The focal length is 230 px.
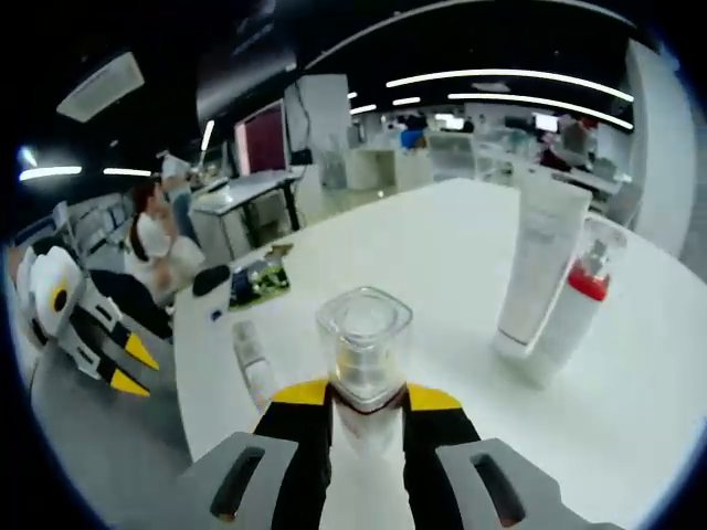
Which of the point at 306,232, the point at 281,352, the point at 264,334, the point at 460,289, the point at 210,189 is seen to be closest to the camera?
the point at 281,352

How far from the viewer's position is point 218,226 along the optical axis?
58.89 inches

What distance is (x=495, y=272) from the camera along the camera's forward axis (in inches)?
13.65

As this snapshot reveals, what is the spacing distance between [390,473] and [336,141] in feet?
13.649

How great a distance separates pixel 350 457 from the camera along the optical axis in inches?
6.13

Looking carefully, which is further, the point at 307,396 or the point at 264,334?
the point at 264,334

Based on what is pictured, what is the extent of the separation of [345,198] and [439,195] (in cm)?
284.0

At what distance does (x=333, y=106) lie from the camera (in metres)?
3.463

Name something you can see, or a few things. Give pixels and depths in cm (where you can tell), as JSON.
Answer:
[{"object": "white tube", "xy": [539, 268], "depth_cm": 15.0}, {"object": "clear-capped bottle", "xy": [363, 352]}]

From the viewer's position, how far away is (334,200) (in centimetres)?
333.7

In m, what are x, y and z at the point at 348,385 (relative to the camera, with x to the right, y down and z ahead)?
(-0.008, 0.042, 0.083)

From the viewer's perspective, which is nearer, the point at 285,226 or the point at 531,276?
the point at 531,276

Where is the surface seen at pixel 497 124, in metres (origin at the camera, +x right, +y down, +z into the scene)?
(2.469, -2.914, 3.259)

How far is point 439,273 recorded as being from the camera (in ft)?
1.190

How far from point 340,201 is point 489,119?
3333 mm

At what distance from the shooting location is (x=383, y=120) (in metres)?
4.018

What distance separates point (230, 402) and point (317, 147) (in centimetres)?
438.1

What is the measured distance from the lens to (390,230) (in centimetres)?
52.2
